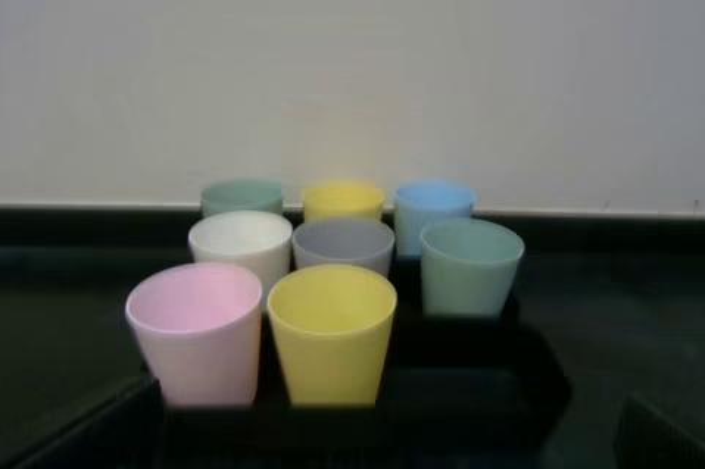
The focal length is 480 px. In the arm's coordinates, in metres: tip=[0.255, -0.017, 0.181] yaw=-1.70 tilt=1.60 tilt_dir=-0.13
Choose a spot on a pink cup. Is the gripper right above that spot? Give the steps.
Pink cup: at (193, 308)
Spot straight below the gripper: below the picture
Offset right in the picture ≈ -0.114 m
Offset up in the picture ≈ 0.174 m
Picture right, in the arm's axes = (cos(yaw), sin(yaw)) = (cos(-1.70), sin(-1.70)) = (-0.129, -0.992)
Picture up, in the arm's axes = (-sin(yaw), cos(yaw)) = (0.992, -0.129)
Move = offset right × picture right + offset up × picture up = -0.114 × (-0.129, -0.992) + 0.174 × (0.992, -0.129) = (0.187, 0.091) m
Target = tip + move = (0.255, -0.017) + (0.187, 0.091) = (0.442, 0.074) m
Length of the move = √(0.187² + 0.091²) = 0.208 m
Lined up (within 0.02 m)? 0.208 ≥ 0.02, so no
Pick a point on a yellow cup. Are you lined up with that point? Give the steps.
Yellow cup: at (331, 302)
Spot straight below the gripper: below the picture
Offset right in the picture ≈ -0.032 m
Offset up in the picture ≈ 0.195 m
Picture right, in the arm's axes = (cos(yaw), sin(yaw)) = (cos(-1.70), sin(-1.70)) = (-0.129, -0.992)
Picture up, in the arm's axes = (-sin(yaw), cos(yaw)) = (0.992, -0.129)
Move = offset right × picture right + offset up × picture up = -0.032 × (-0.129, -0.992) + 0.195 × (0.992, -0.129) = (0.198, 0.007) m
Target = tip + move = (0.255, -0.017) + (0.198, 0.007) = (0.453, -0.010) m
Length of the move = √(0.198² + 0.007²) = 0.198 m
Lined up (within 0.02 m)? 0.198 ≥ 0.02, so no
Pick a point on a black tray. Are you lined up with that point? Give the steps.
Black tray: at (439, 409)
Spot straight below the gripper: below the picture
Offset right in the picture ≈ 0.036 m
Offset up in the picture ≈ 0.137 m
Picture right, in the arm's axes = (cos(yaw), sin(yaw)) = (cos(-1.70), sin(-1.70)) = (-0.129, -0.992)
Picture up, in the arm's axes = (-sin(yaw), cos(yaw)) = (0.992, -0.129)
Move = offset right × picture right + offset up × picture up = 0.036 × (-0.129, -0.992) + 0.137 × (0.992, -0.129) = (0.131, -0.053) m
Target = tip + move = (0.255, -0.017) + (0.131, -0.053) = (0.386, -0.070) m
Length of the move = √(0.131² + (-0.053)²) = 0.141 m
Lined up (within 0.02 m)? 0.141 ≥ 0.02, so no
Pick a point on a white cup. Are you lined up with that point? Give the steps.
White cup: at (243, 237)
Spot straight below the gripper: below the picture
Offset right in the picture ≈ -0.112 m
Offset up in the picture ≈ 0.270 m
Picture right, in the arm's axes = (cos(yaw), sin(yaw)) = (cos(-1.70), sin(-1.70)) = (-0.129, -0.992)
Picture up, in the arm's axes = (-sin(yaw), cos(yaw)) = (0.992, -0.129)
Move = offset right × picture right + offset up × picture up = -0.112 × (-0.129, -0.992) + 0.270 × (0.992, -0.129) = (0.282, 0.076) m
Target = tip + move = (0.255, -0.017) + (0.282, 0.076) = (0.537, 0.059) m
Length of the move = √(0.282² + 0.076²) = 0.292 m
Lined up (within 0.02 m)? 0.292 ≥ 0.02, so no
